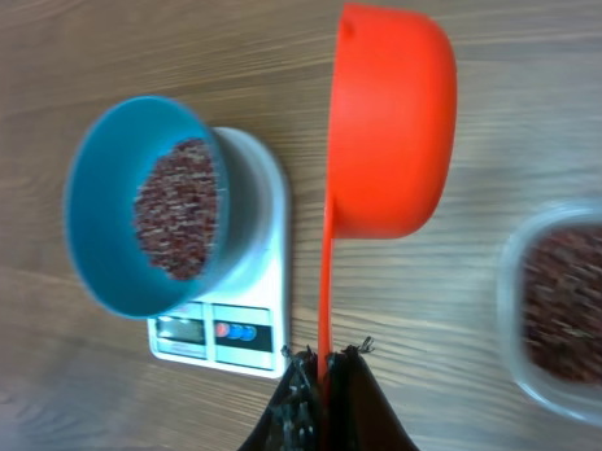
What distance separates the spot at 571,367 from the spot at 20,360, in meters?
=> 0.617 m
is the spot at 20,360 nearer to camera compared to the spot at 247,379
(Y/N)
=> N
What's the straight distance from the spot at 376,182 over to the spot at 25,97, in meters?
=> 0.638 m
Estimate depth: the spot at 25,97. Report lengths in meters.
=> 0.584 m
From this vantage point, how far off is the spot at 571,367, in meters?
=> 0.229 m
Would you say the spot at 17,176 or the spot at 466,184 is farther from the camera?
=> the spot at 17,176
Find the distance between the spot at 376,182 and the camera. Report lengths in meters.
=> 0.096 m
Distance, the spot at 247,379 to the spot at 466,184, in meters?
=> 0.261 m
